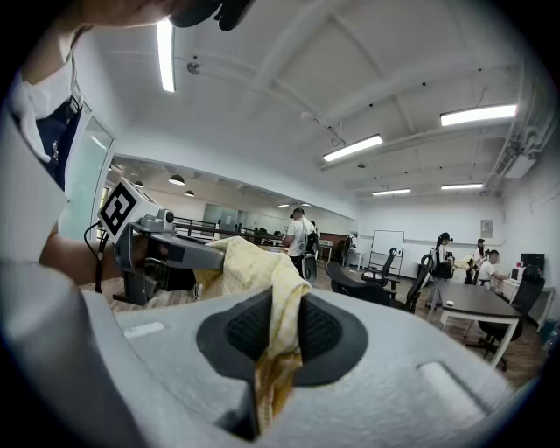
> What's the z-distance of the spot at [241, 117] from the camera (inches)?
111.3
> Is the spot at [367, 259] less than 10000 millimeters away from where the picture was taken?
yep
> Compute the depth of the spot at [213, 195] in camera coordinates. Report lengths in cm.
685.8
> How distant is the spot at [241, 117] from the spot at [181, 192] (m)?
5.607
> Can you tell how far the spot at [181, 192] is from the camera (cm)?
610.2
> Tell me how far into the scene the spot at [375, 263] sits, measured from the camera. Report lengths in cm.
490.7
